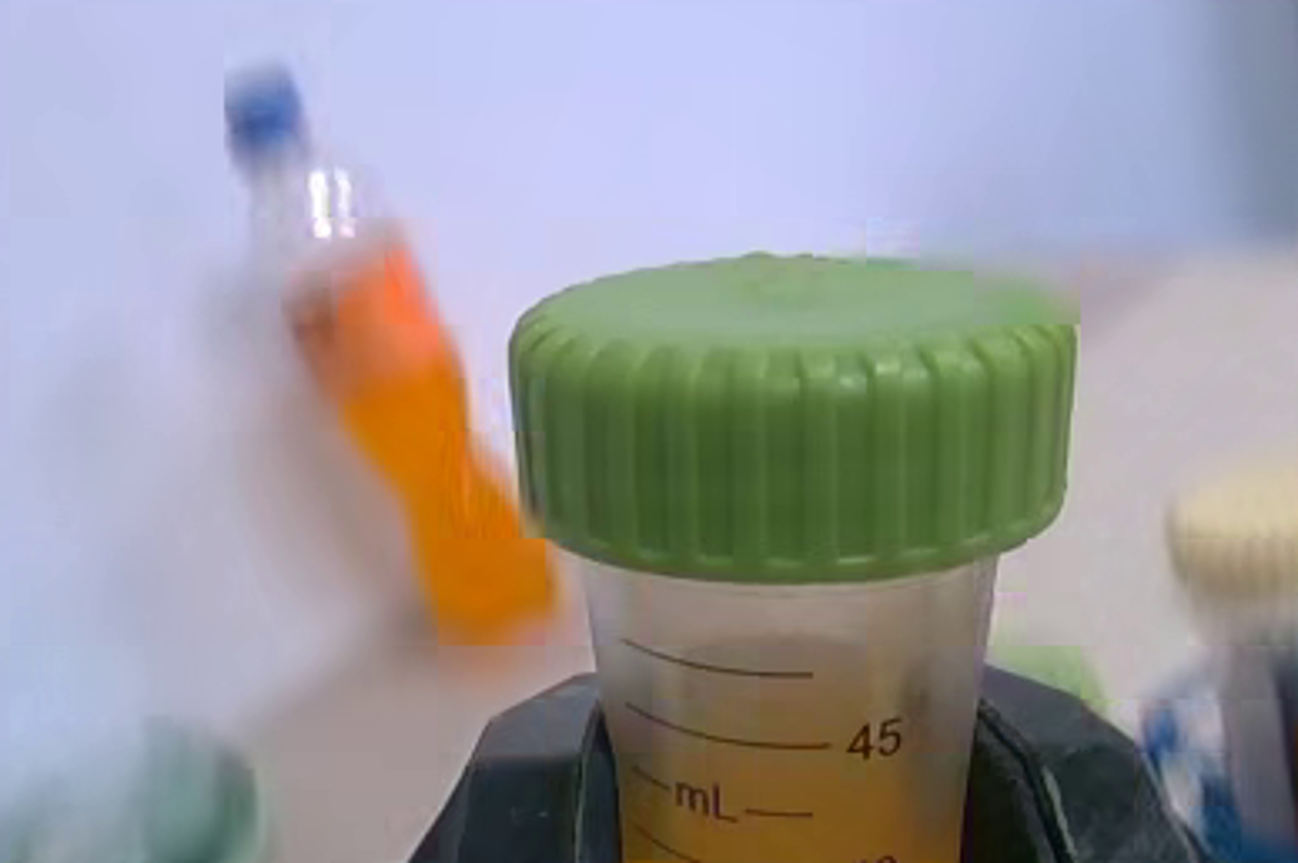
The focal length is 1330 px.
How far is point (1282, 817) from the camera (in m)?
0.261
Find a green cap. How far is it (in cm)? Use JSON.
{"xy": [791, 423], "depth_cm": 6.7}
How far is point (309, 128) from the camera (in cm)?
56.2
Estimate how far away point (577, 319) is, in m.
0.076
